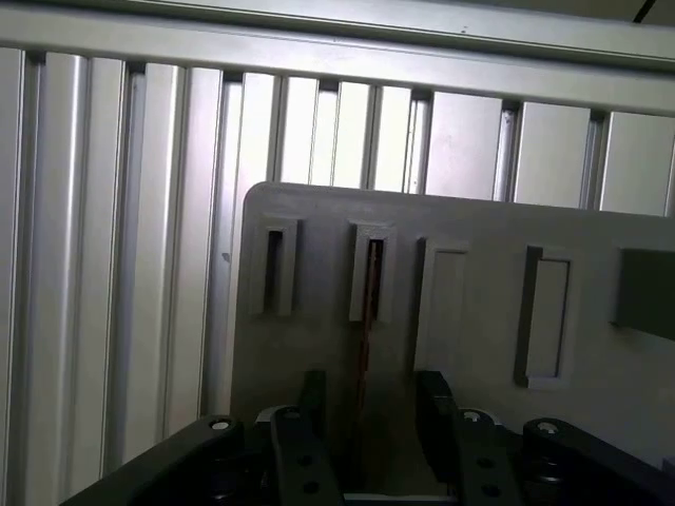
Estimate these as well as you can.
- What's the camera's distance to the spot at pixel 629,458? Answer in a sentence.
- The distance between the lens and the spot at pixel 629,458 is 92 mm.
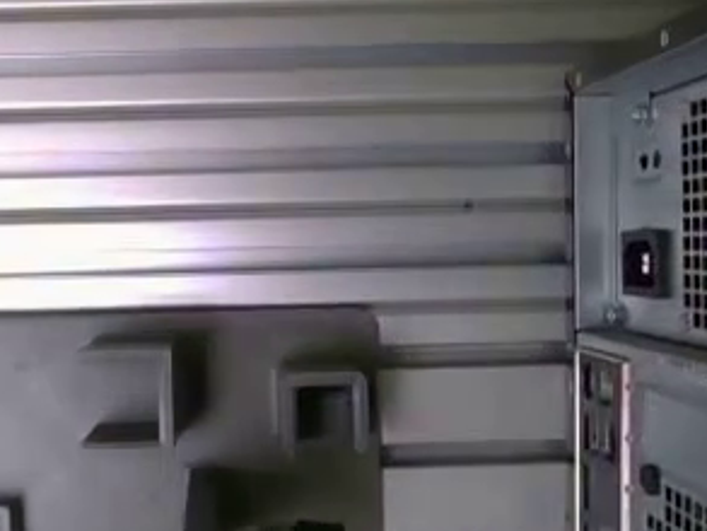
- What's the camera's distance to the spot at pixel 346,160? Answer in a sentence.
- The distance between the lens and the spot at pixel 346,160 is 378 mm.
